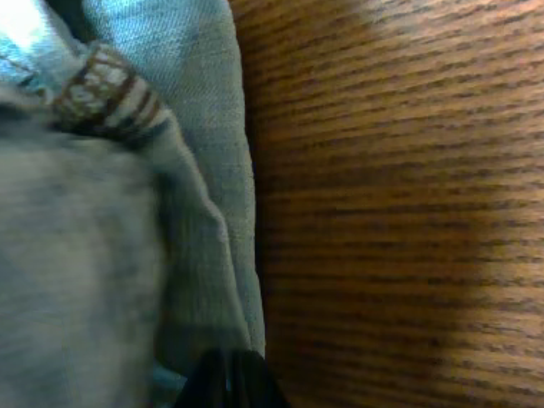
<question>Depth to the spot at column 501, row 226, please. Report lengths in inches. Just the number.</question>
<answer>2.5</answer>
<question>the depth at the spot at column 179, row 118 (inches)? Just the number.</question>
<answer>3.3</answer>
<question>Determine whether the spot at column 358, row 382 is positioned at a distance of less than 5 in from the camera. (yes/no)</question>
<answer>Yes.</answer>
<question>Estimate the camera's range to the spot at column 494, row 185. Report lengths in inches. Just the number.</question>
<answer>2.5</answer>
